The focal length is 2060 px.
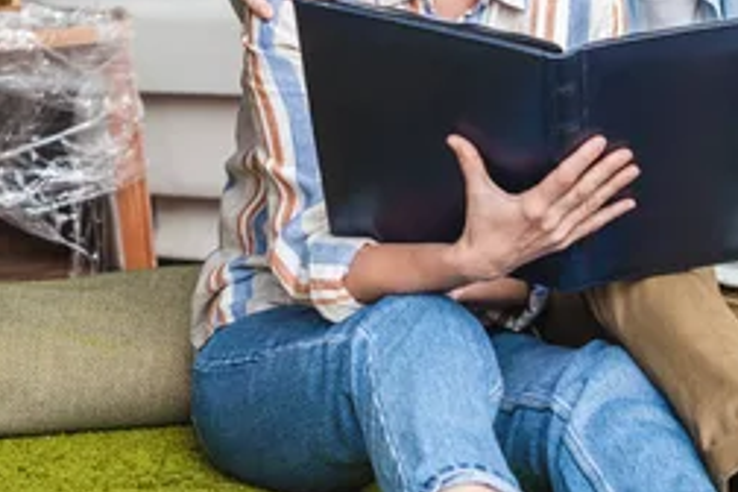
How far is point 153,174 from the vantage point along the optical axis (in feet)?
8.59

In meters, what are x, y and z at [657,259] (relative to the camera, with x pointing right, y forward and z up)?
(0.20, 1.46, -0.01)

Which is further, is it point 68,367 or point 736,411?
point 68,367

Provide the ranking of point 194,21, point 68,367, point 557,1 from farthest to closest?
1. point 194,21
2. point 68,367
3. point 557,1

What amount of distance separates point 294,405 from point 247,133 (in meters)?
0.26

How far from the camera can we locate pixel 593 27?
1610 millimetres

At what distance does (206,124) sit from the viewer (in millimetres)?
2581

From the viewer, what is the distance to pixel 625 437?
1400 millimetres

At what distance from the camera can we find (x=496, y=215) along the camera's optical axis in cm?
136

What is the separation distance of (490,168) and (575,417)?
7.5 inches

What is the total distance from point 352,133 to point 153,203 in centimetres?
130

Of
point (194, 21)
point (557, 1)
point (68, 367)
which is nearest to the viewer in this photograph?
point (557, 1)

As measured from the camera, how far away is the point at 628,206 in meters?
1.39

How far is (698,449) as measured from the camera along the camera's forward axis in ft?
4.69

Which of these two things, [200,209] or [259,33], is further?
[200,209]

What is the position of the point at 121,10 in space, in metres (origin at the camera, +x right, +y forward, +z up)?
(-0.29, 2.43, 0.28)

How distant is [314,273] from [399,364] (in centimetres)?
13

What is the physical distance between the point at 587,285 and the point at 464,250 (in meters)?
0.12

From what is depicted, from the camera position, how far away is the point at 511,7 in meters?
1.59

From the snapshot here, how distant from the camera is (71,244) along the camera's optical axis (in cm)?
243

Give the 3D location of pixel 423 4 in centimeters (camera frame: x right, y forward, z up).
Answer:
(4, 159, 19)

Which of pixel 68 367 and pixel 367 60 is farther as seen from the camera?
pixel 68 367

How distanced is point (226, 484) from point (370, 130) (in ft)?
1.43
